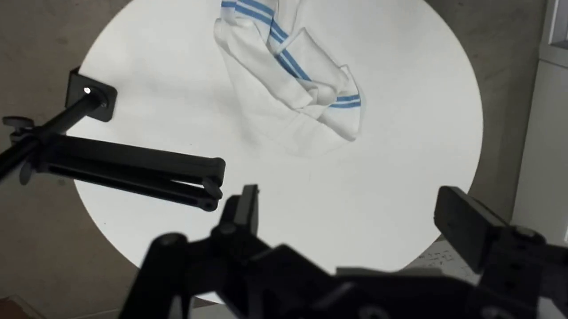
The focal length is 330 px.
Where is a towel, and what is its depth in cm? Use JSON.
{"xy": [284, 88], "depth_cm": 57.5}
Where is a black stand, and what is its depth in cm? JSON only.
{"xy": [102, 153], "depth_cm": 47.1}
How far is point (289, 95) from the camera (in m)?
0.580
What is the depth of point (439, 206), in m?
0.160
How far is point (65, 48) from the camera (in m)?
1.317
